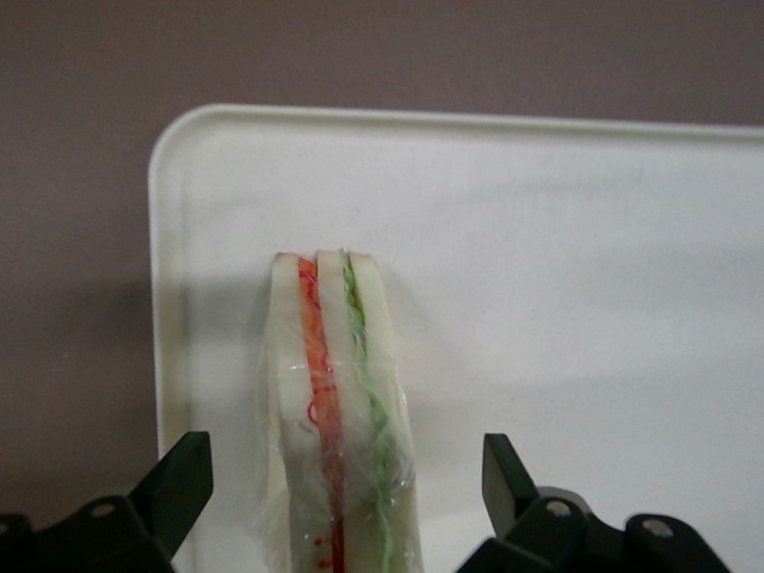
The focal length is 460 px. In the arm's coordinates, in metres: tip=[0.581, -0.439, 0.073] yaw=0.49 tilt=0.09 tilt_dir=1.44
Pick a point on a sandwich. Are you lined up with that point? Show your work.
Sandwich: at (340, 407)
Where the gripper would land: (350, 441)
Gap right in the image: about -0.003 m
Gap up in the image: about 0.016 m
Image right, in the arm's axes = (cos(yaw), sin(yaw)) = (cos(0.49), sin(0.49)) = (0.882, 0.471)
Image up, in the arm's axes = (-sin(yaw), cos(yaw)) = (-0.471, 0.882)
Move = gap right * image right + gap up * image up = -0.003 * (0.882, 0.471) + 0.016 * (-0.471, 0.882) = (-0.010, 0.013) m
Goal = tip + move = (0.581, -0.439) + (-0.010, 0.013) = (0.571, -0.426) m
Length of the move = sqrt((-0.010)^2 + 0.013^2) = 0.016 m
Lined up (within 0.02 m)? 0.016 < 0.02, so yes
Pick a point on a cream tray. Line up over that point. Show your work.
Cream tray: at (573, 275)
Where the gripper would land: (350, 441)
Gap right in the image: about 0.111 m
Gap up in the image: about 0.053 m
Image right, in the arm's axes = (cos(yaw), sin(yaw)) = (cos(0.49), sin(0.49)) = (0.882, 0.471)
Image up, in the arm's axes = (-sin(yaw), cos(yaw)) = (-0.471, 0.882)
Move = gap right * image right + gap up * image up = 0.111 * (0.882, 0.471) + 0.053 * (-0.471, 0.882) = (0.073, 0.099) m
Goal = tip + move = (0.581, -0.439) + (0.073, 0.099) = (0.654, -0.340) m
Length of the move = sqrt(0.073^2 + 0.099^2) = 0.123 m
Already lined up (within 0.02 m)? 0.123 >= 0.02, so no
